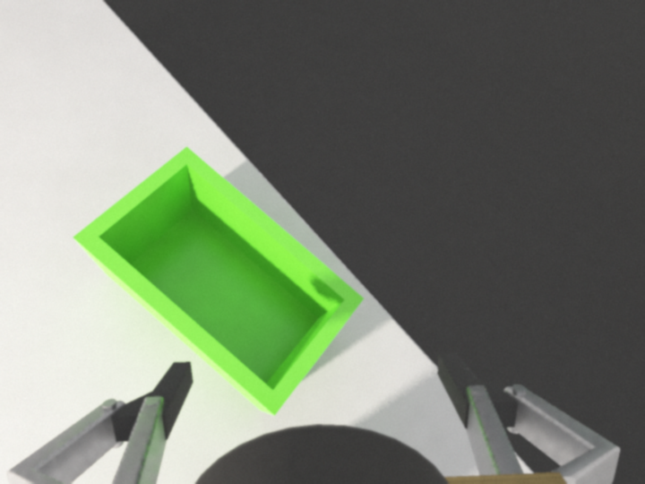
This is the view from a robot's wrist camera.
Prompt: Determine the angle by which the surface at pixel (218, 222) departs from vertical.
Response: Approximately 0°

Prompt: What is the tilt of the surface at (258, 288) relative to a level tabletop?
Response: Approximately 0°

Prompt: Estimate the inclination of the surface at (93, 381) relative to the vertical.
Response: Approximately 90°

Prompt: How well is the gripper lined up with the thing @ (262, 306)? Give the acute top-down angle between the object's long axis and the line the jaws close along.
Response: Approximately 40°

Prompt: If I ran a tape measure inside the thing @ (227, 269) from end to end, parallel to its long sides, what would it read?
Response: Approximately 12 cm

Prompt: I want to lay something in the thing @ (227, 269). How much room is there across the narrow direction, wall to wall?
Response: Approximately 6 cm

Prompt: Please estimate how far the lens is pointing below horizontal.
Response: Approximately 66°

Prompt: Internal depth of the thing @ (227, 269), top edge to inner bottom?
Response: Approximately 7 cm

